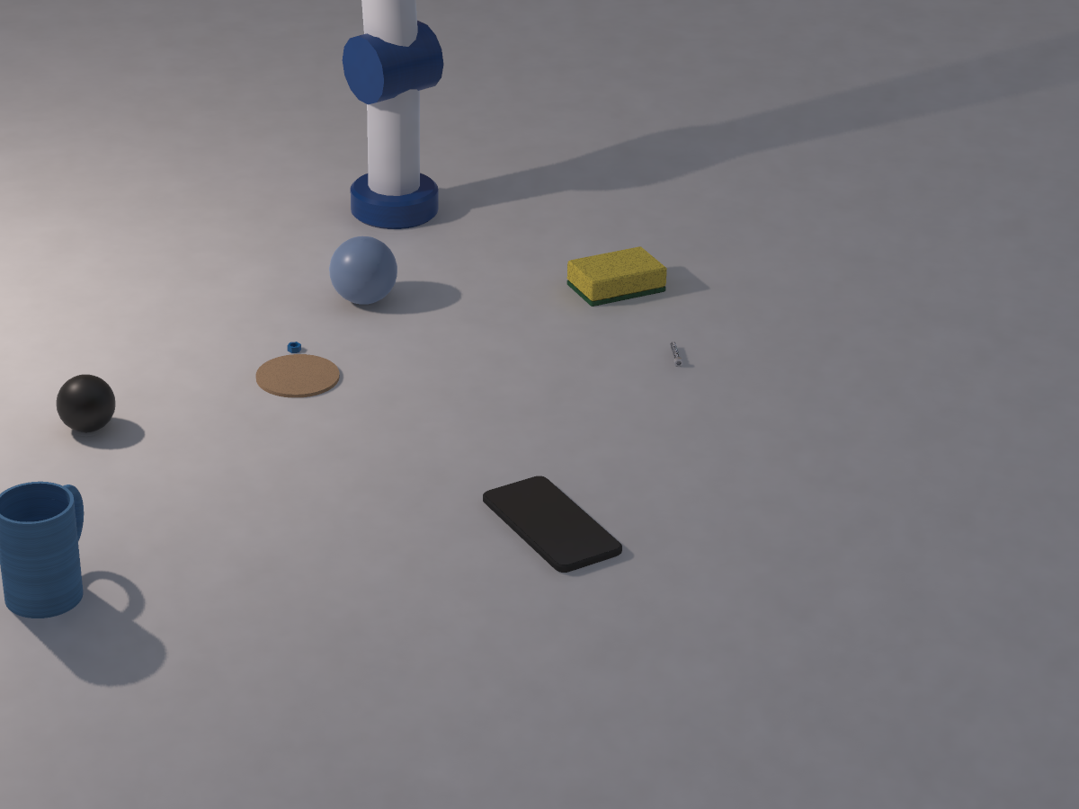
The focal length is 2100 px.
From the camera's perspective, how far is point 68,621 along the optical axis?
1781 mm

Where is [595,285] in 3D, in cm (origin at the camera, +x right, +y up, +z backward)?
(6.2, 13.1, -230.0)

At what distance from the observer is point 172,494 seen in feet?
6.425

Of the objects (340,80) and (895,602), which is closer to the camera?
(895,602)

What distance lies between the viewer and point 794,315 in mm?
2308

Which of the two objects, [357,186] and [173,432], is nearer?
[173,432]

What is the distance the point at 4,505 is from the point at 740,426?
72.8 cm

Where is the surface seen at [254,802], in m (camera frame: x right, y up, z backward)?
(-0.216, -0.301, -1.587)

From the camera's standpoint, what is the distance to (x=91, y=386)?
2024mm

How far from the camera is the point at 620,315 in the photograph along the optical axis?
229.6 centimetres

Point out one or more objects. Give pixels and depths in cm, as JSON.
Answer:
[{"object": "ball", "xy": [363, 270], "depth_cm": 225.7}]

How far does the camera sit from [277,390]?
2.126 m

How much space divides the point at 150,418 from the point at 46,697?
0.447 meters

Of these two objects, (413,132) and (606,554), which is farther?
(413,132)

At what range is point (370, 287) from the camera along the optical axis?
7.428 ft

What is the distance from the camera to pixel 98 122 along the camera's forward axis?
2.734 metres

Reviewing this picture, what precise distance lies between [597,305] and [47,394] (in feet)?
1.978

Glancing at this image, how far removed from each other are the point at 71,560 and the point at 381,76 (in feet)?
2.652
